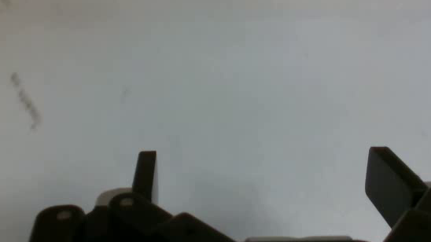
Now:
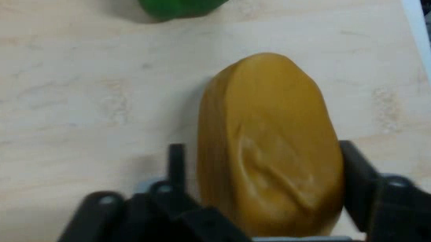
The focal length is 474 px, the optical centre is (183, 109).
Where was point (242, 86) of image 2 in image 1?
out of view
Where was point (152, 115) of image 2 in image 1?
out of view
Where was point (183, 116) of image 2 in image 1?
out of view
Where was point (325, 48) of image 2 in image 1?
out of view
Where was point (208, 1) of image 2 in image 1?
out of view
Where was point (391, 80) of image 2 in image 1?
out of view
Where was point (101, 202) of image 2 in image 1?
on the gripper
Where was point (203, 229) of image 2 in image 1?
on the gripper
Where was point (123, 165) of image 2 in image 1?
out of view
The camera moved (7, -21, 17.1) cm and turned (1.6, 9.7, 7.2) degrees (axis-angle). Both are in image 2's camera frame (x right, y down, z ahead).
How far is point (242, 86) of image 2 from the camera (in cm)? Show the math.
Same point in image 1: out of view, so can't triangulate
Depth ≈ 17.5 cm
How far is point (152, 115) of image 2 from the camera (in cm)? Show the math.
Same point in image 1: out of view, so can't triangulate
Depth ≈ 21.0 cm
